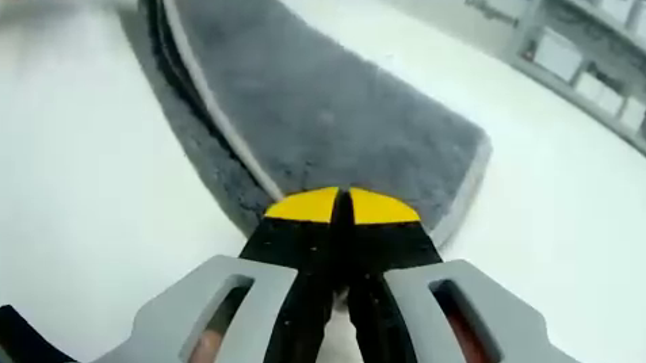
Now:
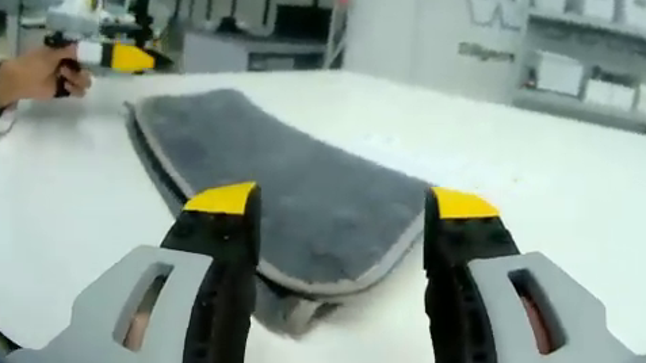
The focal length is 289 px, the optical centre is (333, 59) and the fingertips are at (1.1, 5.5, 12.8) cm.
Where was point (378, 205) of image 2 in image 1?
[432, 137]
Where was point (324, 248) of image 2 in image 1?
[382, 185]
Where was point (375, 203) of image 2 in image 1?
[429, 134]
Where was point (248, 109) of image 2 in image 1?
[272, 1]
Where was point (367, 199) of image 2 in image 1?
[417, 128]
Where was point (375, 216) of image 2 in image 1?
[433, 149]
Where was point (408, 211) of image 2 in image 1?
[463, 152]
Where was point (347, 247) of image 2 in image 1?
[412, 188]
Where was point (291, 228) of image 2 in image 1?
[337, 150]
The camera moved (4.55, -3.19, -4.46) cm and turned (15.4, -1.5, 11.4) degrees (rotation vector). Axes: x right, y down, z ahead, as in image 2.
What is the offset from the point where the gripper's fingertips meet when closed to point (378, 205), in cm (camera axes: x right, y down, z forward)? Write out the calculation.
Match in image 1: (432, 137)
Lens distortion: large, but it mostly cancels out here
Corrected for the turn = (432, 137) rotated by (-15.4, 1.5, -11.4) degrees = (475, 204)
Disparity in x = 475 − 378 = 97 px
Pixels from centre = 475 − 333 = 142 px
Depth = (focal length × move right − pixels from centre × move ahead) ÷ disparity = (289 × 4.55 − 142 × (-4.46)) ÷ 97 = (1314.95 − (-633.32)) ÷ 97 = 1948.27 ÷ 97 = 20.1 cm
Right of the camera ≈ 3.5 cm
Down from the camera ≈ 11.3 cm
From the fingertips = (right, down, depth) − fingertips = (3.5, 11.3, 20.1) − (1.1, 5.5, 12.8) = (2.4, 5.8, 7.3) cm
Would closing now pinch that exact spot? no
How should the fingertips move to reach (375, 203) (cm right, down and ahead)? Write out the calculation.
Match in image 1: (429, 134)
Lens distortion: large, but it mostly cancels out here
Corrected for the turn = (429, 134) rotated by (-15.4, 1.5, -11.4) degrees = (471, 201)
Disparity in x = 471 − 375 = 96 px
Pixels from centre = 471 − 333 = 138 px
Depth = (focal length × move right − pixels from centre × move ahead) ÷ disparity = (289 × 4.55 − 138 × (-4.46)) ÷ 96 = (1314.95 − (-615.48)) ÷ 96 = 1930.43 ÷ 96 = 20.1 cm
Right of the camera ≈ 3.3 cm
Down from the camera ≈ 11.2 cm
From the fingertips = (right, down, depth) − fingertips = (3.3, 11.2, 20.1) − (1.1, 5.5, 12.8) = (2.2, 5.7, 7.3) cm
Would closing now pinch that exact spot? no
